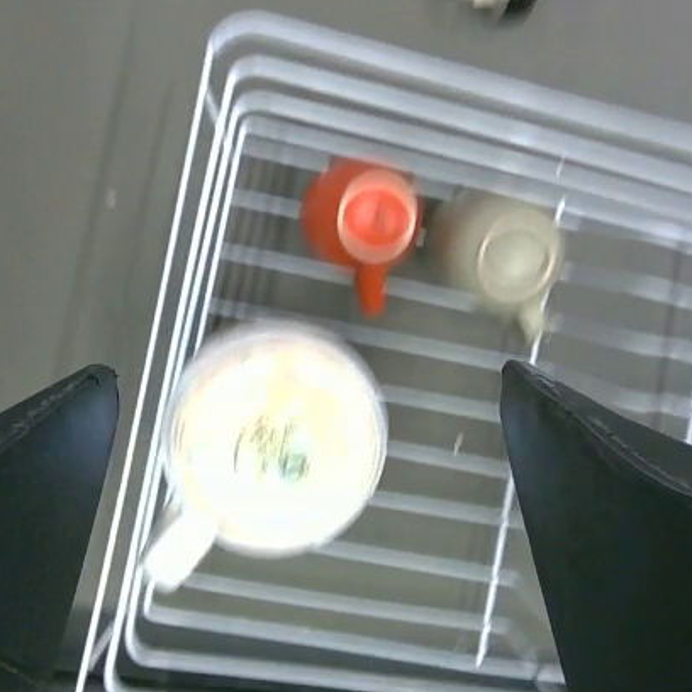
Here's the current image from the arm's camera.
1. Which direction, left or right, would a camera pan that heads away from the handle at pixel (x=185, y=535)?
Right.
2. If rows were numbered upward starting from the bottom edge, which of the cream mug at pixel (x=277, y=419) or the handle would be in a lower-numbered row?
The handle.
